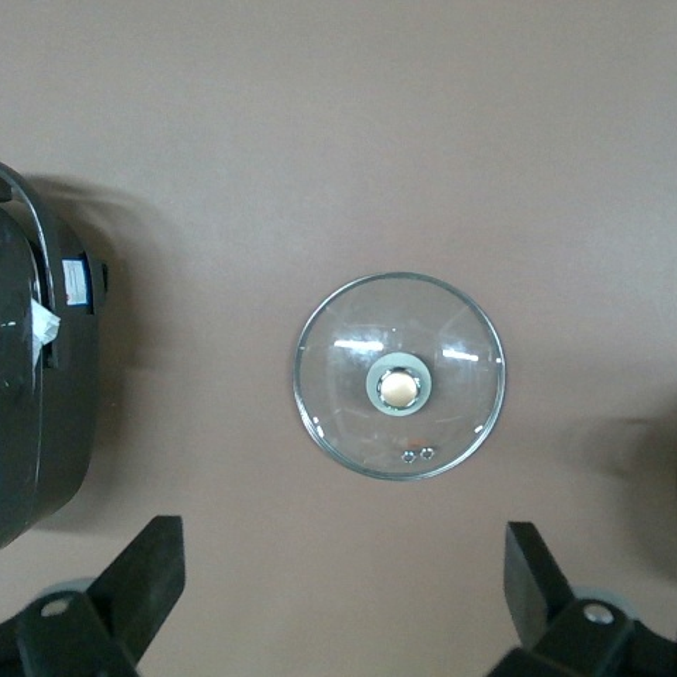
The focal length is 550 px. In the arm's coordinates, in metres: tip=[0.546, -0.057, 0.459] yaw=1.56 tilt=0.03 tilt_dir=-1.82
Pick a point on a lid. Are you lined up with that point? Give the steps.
Lid: pixel (398, 363)
Where the gripper would land: (383, 371)
Offset right in the picture ≈ 0.015 m
Offset up in the picture ≈ 0.008 m
Picture right, in the arm's axes = (cos(yaw), sin(yaw)) = (cos(1.56), sin(1.56)) = (0.011, 1.000)
Picture up, in the arm's axes = (-sin(yaw), cos(yaw)) = (-1.000, 0.011)
Move = offset right · picture right + offset up · picture up = 0.015 · (0.011, 1.000) + 0.008 · (-1.000, 0.011) = (-0.008, 0.015) m
Goal = tip + move = (0.546, -0.057) + (-0.008, 0.015) = (0.538, -0.042) m
Distance to move = √((-0.008)² + 0.015²) = 0.017 m
Lined up (within 0.02 m)? 0.017 < 0.02, so yes
